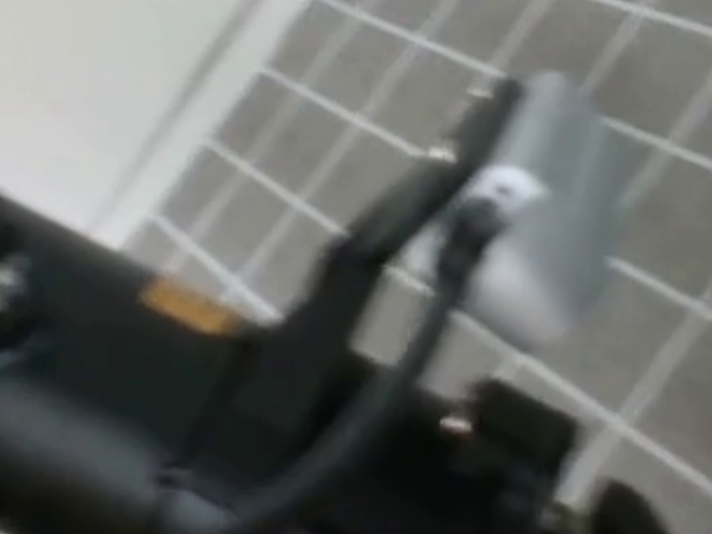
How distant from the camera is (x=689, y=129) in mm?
409

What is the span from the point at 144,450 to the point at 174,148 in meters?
0.392

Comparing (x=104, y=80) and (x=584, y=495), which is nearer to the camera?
(x=584, y=495)

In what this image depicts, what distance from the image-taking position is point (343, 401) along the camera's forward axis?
0.778 ft

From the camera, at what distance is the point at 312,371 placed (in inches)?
9.25

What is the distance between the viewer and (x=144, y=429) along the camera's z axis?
0.234 meters

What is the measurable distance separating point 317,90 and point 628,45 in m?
0.153

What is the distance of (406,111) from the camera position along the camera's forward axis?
1.681ft

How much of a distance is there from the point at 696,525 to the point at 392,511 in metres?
0.137

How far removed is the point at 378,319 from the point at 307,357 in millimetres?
226

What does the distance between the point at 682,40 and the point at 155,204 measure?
0.253 meters

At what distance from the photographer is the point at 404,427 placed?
23.7cm

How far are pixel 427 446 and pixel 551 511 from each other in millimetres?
25

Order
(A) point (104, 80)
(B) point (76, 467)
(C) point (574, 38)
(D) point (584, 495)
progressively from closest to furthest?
(B) point (76, 467) → (D) point (584, 495) → (C) point (574, 38) → (A) point (104, 80)

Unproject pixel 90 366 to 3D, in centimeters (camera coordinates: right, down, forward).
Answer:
(-4.4, 1.6, 23.7)

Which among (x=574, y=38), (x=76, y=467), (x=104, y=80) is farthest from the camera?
(x=104, y=80)

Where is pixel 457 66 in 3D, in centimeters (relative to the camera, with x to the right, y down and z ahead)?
(3.6, -7.1, 50.4)

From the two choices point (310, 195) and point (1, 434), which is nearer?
point (1, 434)

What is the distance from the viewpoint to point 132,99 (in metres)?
0.662

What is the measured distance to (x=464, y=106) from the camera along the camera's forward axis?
49.0 cm

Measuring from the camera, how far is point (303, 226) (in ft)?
1.705

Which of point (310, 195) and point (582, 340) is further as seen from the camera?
point (310, 195)

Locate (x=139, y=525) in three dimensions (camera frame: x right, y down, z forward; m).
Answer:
(-0.035, 0.042, 0.232)
